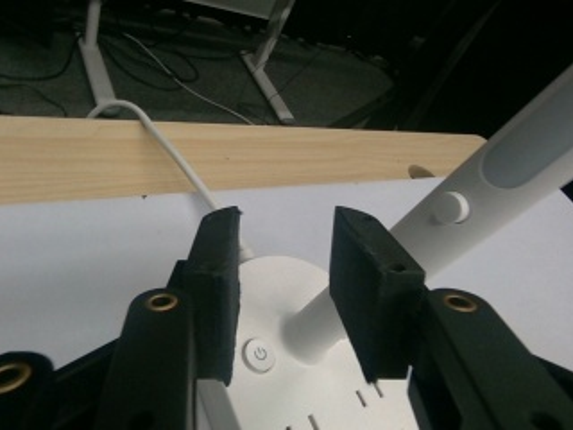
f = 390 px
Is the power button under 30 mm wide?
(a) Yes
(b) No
(a) Yes
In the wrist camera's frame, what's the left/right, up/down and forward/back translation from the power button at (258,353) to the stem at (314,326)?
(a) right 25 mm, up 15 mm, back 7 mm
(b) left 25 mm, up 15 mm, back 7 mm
(a) right 25 mm, up 15 mm, back 7 mm
